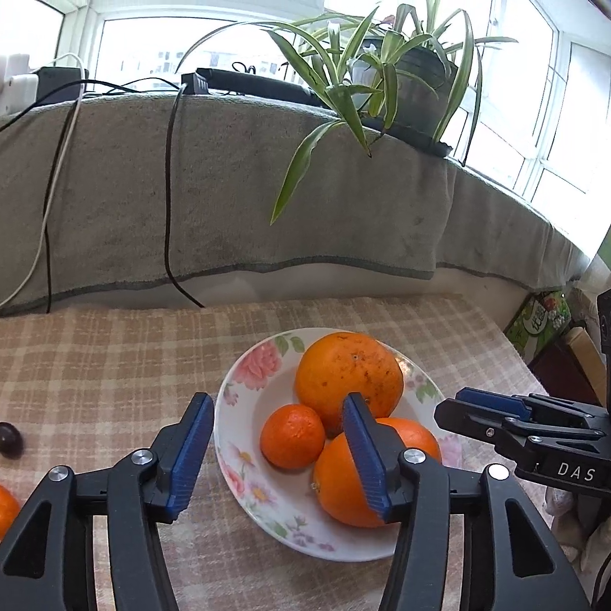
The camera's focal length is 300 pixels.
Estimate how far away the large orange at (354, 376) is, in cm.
20.0
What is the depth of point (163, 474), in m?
0.07
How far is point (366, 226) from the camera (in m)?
0.30
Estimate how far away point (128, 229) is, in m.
0.23
